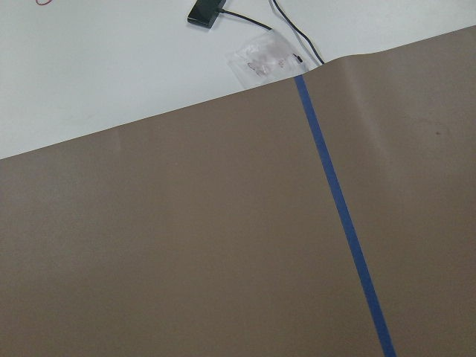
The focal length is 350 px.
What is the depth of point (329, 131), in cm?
38.9
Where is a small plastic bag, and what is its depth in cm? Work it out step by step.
Pixel: (266, 59)
Endpoints: (237, 77), (293, 48)
Span in the image = √((293 − 237)² + (77 − 48)²) = 63 px
Actual span ≈ 10.1 cm
Depth = focal length × actual span ÷ span in the image = 350 × 10.1 ÷ 63 = 56.1 cm
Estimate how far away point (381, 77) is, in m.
0.40
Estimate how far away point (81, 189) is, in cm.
41.9
